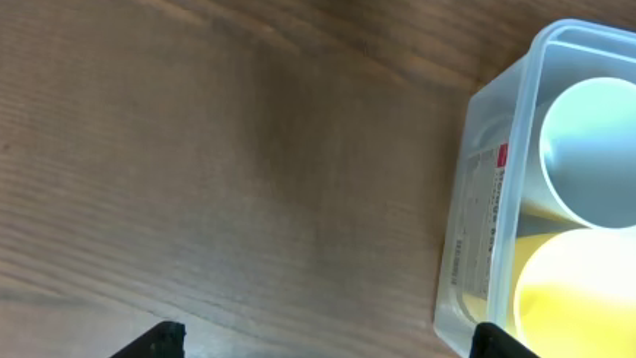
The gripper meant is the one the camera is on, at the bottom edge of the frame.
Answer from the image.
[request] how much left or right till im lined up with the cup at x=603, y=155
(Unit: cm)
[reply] 15.6 cm to the right, approximately.
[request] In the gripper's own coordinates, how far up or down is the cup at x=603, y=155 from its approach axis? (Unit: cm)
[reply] Shift 2.9 cm down.
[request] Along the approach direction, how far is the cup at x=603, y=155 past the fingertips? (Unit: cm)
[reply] Something like 16.7 cm.
